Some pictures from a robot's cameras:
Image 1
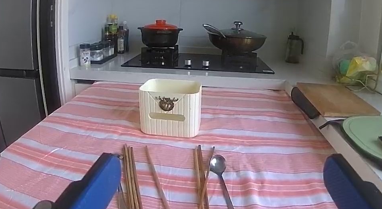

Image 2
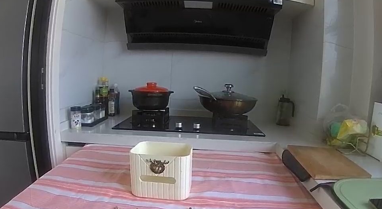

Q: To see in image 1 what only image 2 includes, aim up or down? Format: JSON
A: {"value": "up"}
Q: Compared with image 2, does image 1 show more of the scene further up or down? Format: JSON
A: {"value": "down"}
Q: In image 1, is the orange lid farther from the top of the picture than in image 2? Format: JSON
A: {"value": "no"}
